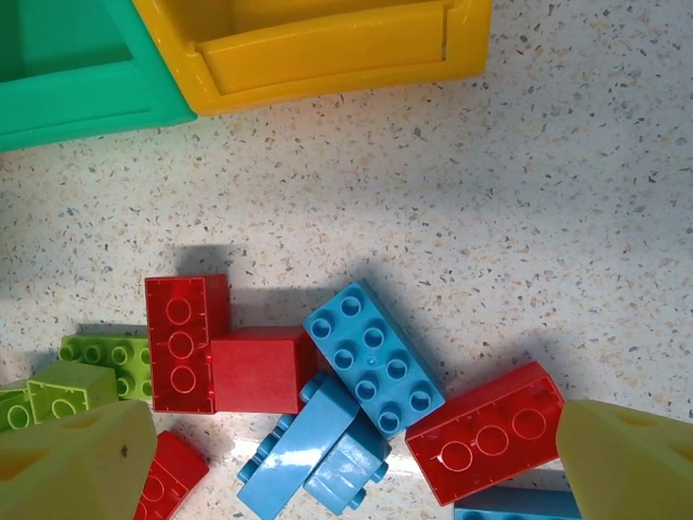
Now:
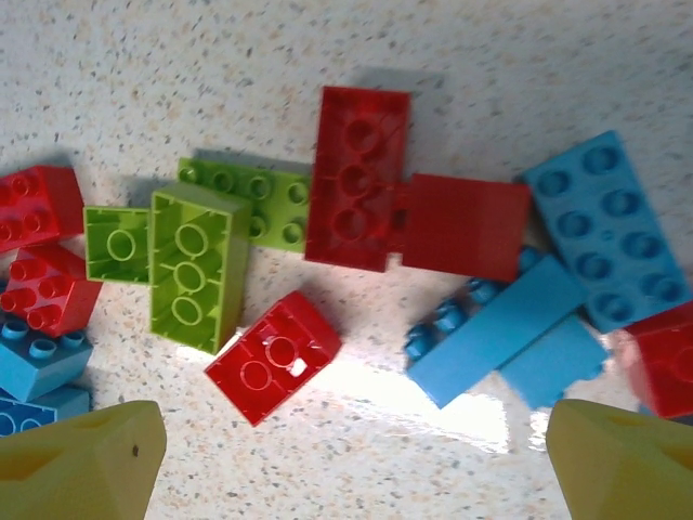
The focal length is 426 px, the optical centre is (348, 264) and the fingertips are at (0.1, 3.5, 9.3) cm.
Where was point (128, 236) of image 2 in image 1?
[23, 409]
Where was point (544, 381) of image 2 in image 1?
[344, 488]
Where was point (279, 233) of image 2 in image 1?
[141, 388]
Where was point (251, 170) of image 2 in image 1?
[114, 341]
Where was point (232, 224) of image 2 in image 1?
[88, 396]
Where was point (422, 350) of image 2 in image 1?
[248, 475]
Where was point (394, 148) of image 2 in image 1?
[204, 317]
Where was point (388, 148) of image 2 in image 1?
[200, 318]
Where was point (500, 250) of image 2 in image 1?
[283, 390]
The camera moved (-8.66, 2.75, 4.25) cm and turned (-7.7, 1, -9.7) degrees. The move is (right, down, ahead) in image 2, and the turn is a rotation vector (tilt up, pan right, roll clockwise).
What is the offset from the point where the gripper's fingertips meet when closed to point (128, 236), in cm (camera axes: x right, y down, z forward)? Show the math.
Same point in image 1: (23, 409)
Lens distortion: small
With the camera's turn undone = (23, 409) rotated by (7.7, -1, 9.7) degrees = (5, 294)
Parallax in x = 5 − 128 = -123 px
Pixels from centre = 5 − 348 = -343 px
Depth = (focal length × move right − pixels from centre × move ahead) / parallax = (426 × (-8.66) − (-343) × 4.25) / (-123) = (-3689.16 − (-1457.75)) / (-123) = -2231.41 / (-123) = 18.1 cm
Right of the camera = (x − centre x) × depth / focal length = (128 − 348) × 18.1 / 426 = -9.3 cm
Down from the camera = (y − centre y) × depth / focal length = (236 − 264) × 18.1 / 426 = -1.2 cm
Offset = (right, down, depth) − fingertips = (-9.3, -1.2, 18.1) − (0.1, 3.5, 9.3) = (-9.4, -4.7, 8.8) cm
Is that point where the fingertips would close? no
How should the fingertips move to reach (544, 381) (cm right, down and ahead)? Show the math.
Same point in image 1: (344, 488)
Lens distortion: small
With the camera's turn undone = (344, 488) rotated by (7.7, -1, 9.7) degrees = (306, 416)
Parallax in x = 306 − 544 = -238 px
Pixels from centre = 306 − 348 = -42 px
Depth = (focal length × move right − pixels from centre × move ahead) / parallax = (426 × (-8.66) − (-42) × 4.25) / (-238) = (-3689.16 − (-178.5)) / (-238) = -3510.66 / (-238) = 14.8 cm
Right of the camera = (x − centre x) × depth / focal length = (544 − 348) × 14.8 / 426 = 6.8 cm
Down from the camera = (y − centre y) × depth / focal length = (381 − 264) × 14.8 / 426 = 4.1 cm
Offset = (right, down, depth) − fingertips = (6.8, 4.1, 14.8) − (0.1, 3.5, 9.3) = (6.7, 0.6, 5.5) cm
Is that point where the fingertips would close? no
